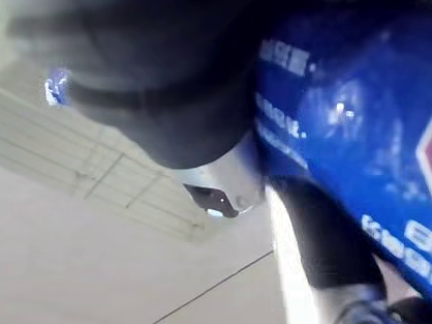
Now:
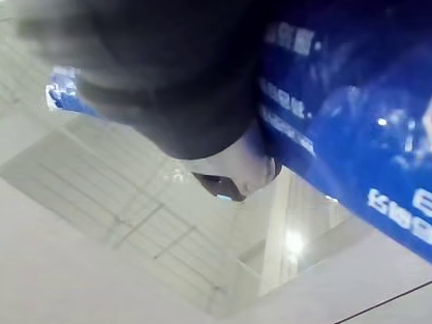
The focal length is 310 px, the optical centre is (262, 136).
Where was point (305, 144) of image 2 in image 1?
moved
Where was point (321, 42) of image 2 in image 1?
moved
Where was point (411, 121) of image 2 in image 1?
moved
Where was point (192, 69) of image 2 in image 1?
on the gripper
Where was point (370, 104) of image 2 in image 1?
moved
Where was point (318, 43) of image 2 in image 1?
moved
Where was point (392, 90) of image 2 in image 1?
moved
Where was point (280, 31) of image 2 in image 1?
moved
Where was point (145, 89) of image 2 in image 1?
on the gripper
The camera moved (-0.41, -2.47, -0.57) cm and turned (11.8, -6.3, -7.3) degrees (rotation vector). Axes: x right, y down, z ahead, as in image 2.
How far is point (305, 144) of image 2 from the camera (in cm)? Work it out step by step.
Match in image 1: it moved, so can't triangulate
Estimated depth ≈ 8.1 cm
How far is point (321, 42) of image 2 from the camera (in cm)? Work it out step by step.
Match in image 1: it moved, so can't triangulate
Estimated depth ≈ 6.6 cm
